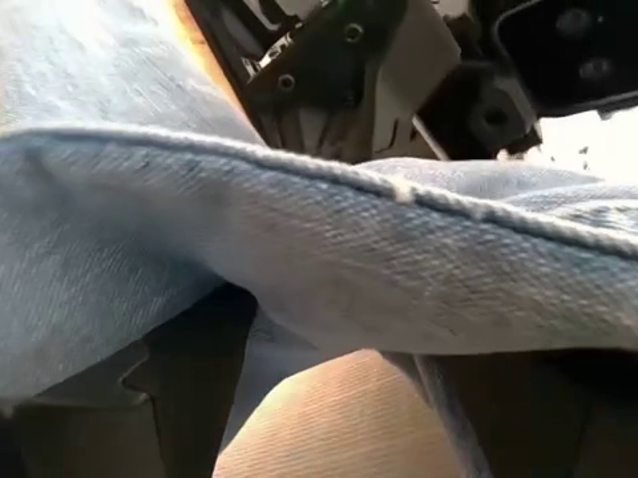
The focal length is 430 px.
Estimate the true distance between the point at (246, 298) and the point at (48, 209). (Unit: millimetres) Number only.
42

How far is the point at (122, 234) from where the picture was taken in millimetres? Number only.
82

how far apart the point at (3, 210) and the point at (447, 304)
(Unit: millimetres) Number only.
79

